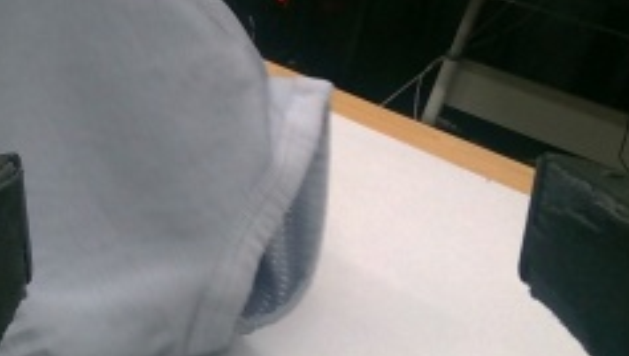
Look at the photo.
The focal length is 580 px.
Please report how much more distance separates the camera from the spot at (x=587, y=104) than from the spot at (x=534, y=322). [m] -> Around 1.33 m, I think.
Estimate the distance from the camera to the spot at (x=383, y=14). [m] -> About 1.71 m.
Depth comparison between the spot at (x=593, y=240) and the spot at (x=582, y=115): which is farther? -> The spot at (x=582, y=115).
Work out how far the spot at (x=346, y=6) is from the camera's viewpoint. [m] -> Maybe 1.74 m.
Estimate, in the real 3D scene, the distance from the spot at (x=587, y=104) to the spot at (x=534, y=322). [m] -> Around 1.49 m.
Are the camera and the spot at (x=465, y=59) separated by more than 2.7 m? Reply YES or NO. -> NO
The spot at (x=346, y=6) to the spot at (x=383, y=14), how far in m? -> ~0.12 m
